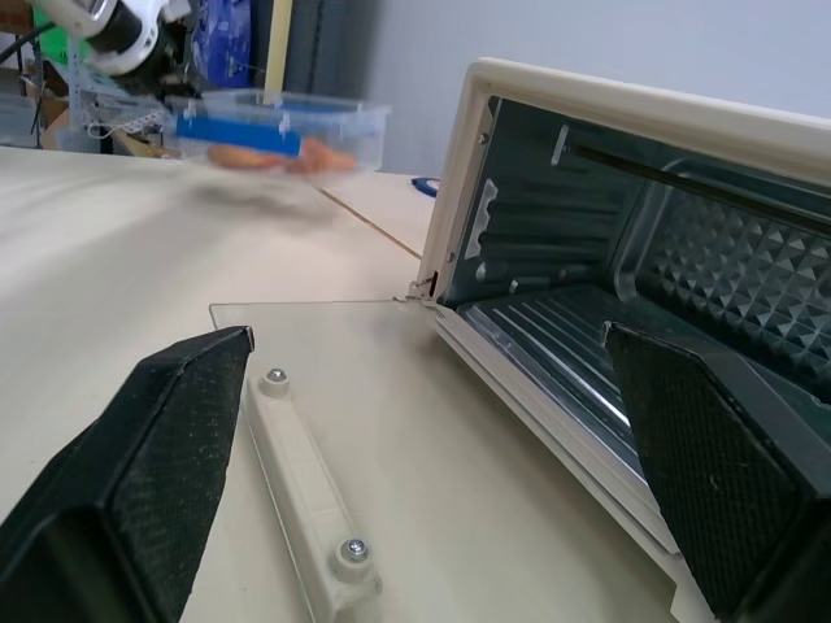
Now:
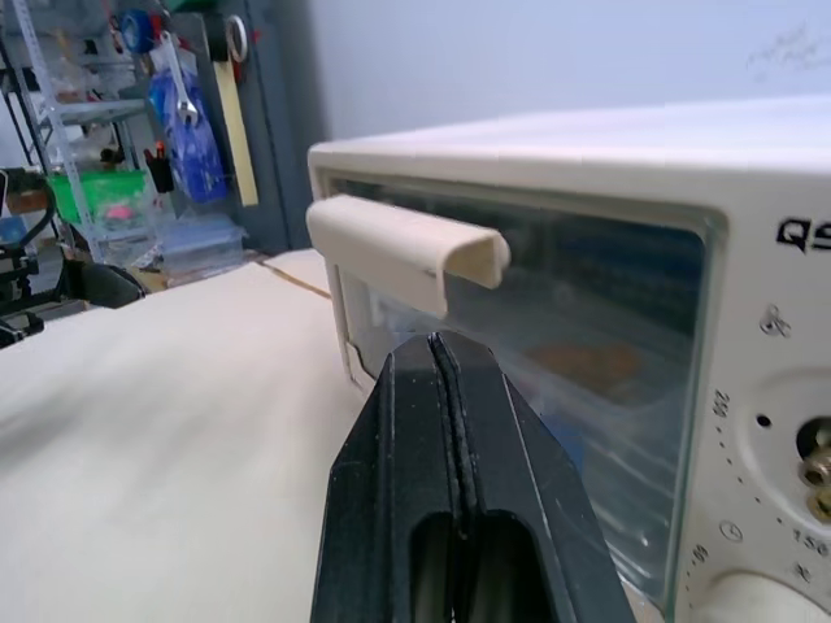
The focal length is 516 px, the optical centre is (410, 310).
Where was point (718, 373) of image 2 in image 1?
out of view
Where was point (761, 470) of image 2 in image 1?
out of view
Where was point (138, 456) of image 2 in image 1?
[179, 312]
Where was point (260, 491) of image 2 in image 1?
[320, 382]
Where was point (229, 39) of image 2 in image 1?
out of view
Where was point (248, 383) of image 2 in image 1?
[291, 276]
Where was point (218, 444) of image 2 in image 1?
[267, 325]
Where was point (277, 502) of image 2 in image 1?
[339, 397]
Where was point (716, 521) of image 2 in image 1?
out of view
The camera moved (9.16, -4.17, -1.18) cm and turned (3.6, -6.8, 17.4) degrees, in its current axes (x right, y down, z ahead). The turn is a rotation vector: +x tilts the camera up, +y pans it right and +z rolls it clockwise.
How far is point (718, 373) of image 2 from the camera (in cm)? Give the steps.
Match in image 1: out of view, so can't triangulate
Estimated depth ≈ 12.6 cm
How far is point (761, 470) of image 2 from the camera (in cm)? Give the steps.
Match in image 1: out of view, so can't triangulate
Estimated depth ≈ 12.2 cm
